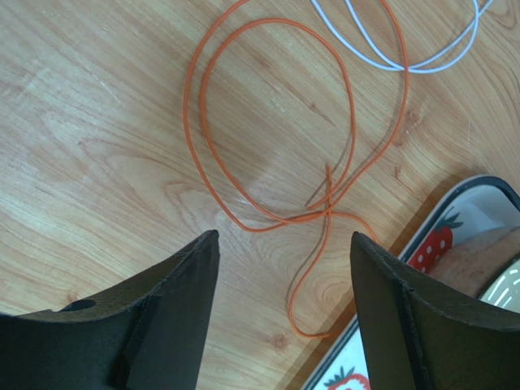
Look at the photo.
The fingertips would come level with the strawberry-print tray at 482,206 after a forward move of 8.2 cm.
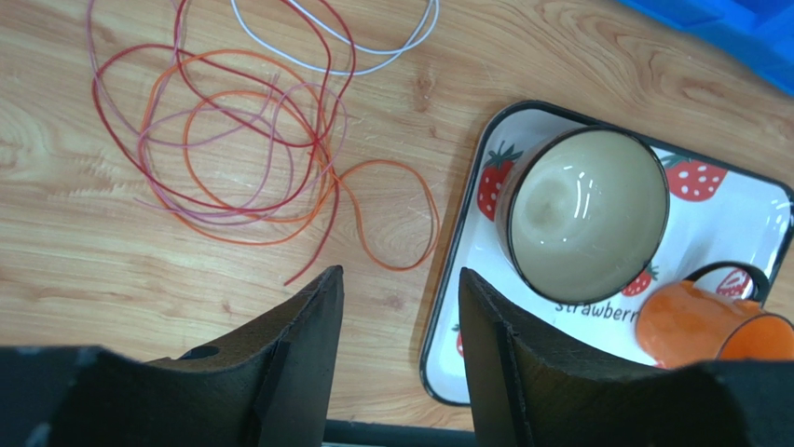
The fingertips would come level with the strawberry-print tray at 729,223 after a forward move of 17.7 cm.
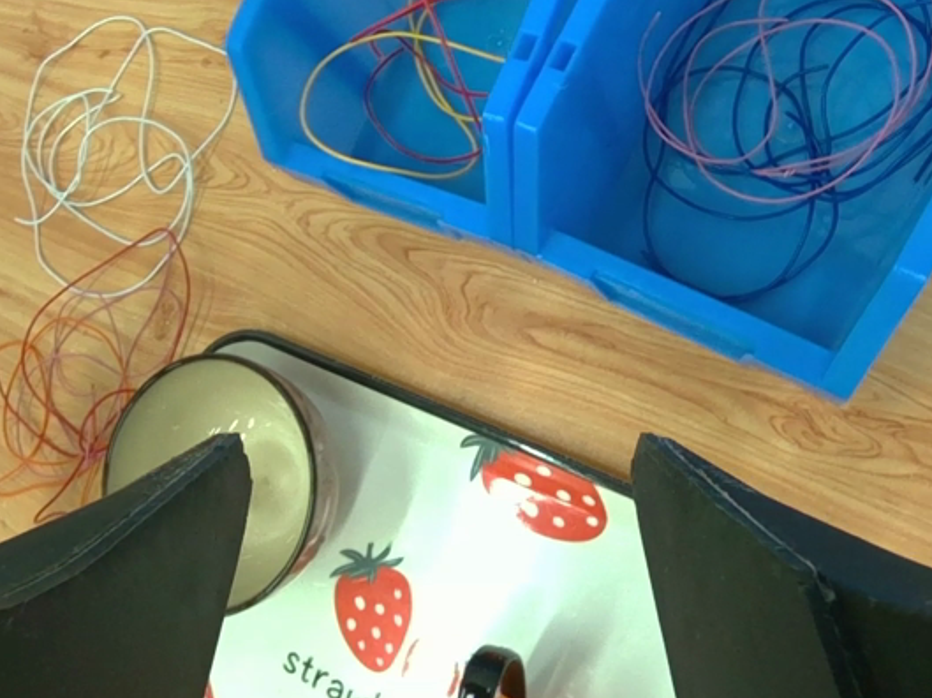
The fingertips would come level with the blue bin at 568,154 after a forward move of 18.9 cm.
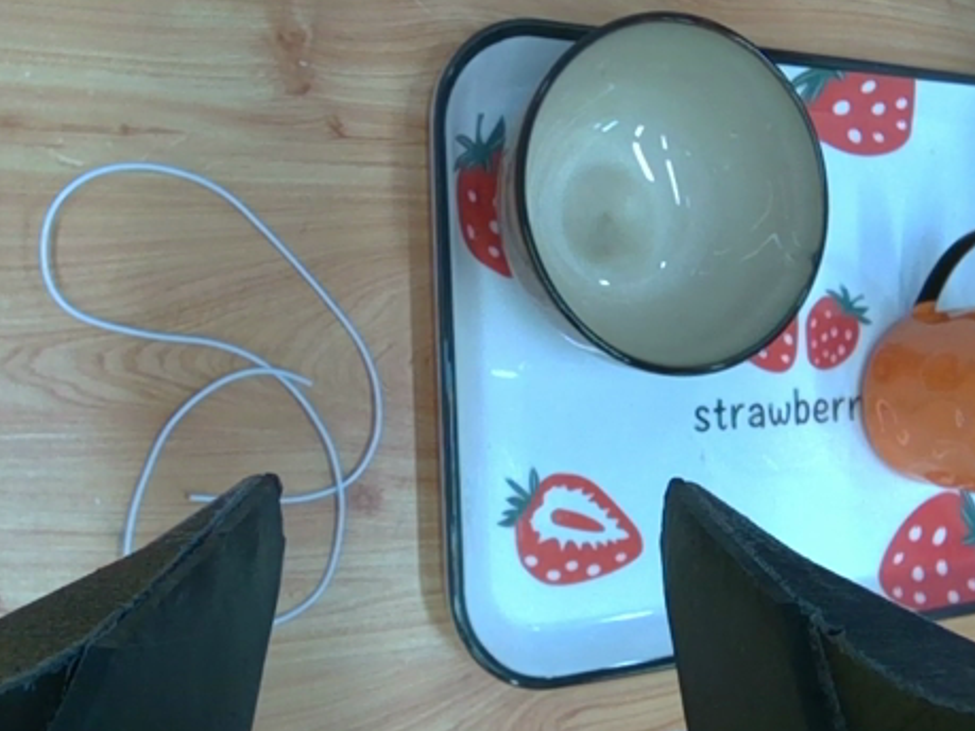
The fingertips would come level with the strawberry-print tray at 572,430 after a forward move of 15.1 cm.
